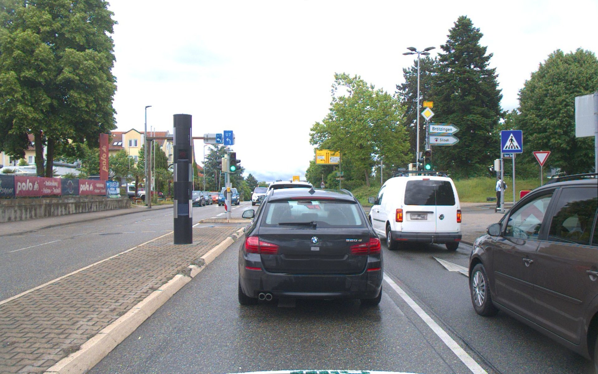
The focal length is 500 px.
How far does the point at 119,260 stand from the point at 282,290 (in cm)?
514

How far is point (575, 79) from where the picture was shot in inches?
2024

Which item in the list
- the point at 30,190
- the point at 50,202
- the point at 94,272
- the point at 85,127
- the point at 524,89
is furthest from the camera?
the point at 524,89

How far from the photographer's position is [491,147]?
5854cm

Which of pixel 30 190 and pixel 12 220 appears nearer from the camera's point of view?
pixel 12 220

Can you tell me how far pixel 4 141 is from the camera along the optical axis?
1493 inches

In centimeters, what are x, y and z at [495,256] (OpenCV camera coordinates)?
(217, 78, 569)

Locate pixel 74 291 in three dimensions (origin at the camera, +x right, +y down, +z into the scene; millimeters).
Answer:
(-2991, 1344, 6572)

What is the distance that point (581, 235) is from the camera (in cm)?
452

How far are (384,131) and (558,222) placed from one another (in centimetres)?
4911

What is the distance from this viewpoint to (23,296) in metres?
6.38

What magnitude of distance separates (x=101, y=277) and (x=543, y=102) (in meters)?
54.2

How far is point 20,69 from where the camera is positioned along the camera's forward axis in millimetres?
34354

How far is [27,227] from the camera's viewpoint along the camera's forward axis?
21.1 metres

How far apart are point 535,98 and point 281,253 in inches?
2136

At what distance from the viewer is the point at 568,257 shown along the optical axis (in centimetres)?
436

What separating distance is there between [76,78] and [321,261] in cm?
3448

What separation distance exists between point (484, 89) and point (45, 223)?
49.5m

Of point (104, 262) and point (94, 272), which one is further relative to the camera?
point (104, 262)

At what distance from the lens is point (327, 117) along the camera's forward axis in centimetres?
5548

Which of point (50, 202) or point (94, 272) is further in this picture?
point (50, 202)

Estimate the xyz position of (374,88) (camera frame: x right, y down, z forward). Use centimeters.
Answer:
(804, -1029, 5706)

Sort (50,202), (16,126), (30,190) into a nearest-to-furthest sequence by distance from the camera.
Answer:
(30,190) < (50,202) < (16,126)
